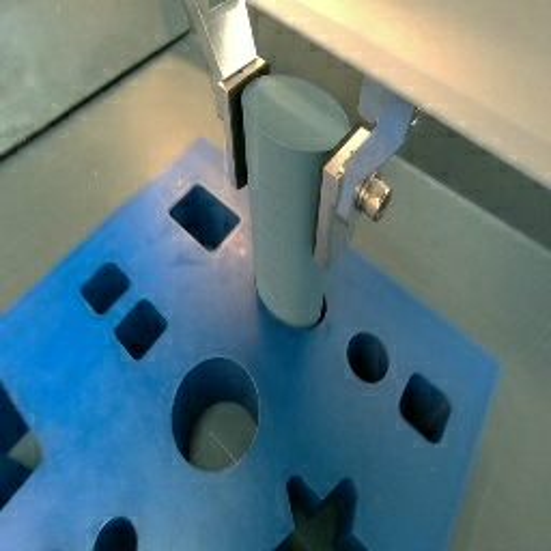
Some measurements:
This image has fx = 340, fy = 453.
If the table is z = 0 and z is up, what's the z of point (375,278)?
0.049 meters.

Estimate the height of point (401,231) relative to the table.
0.000 meters.

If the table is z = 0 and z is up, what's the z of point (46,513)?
0.049 meters.

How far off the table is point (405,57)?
0.178 meters.

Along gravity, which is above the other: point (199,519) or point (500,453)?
Point (199,519).

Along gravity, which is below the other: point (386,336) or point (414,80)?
Point (386,336).

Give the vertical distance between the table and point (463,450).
0.049 meters.

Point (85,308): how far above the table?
0.049 meters.

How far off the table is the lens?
0.215 meters.

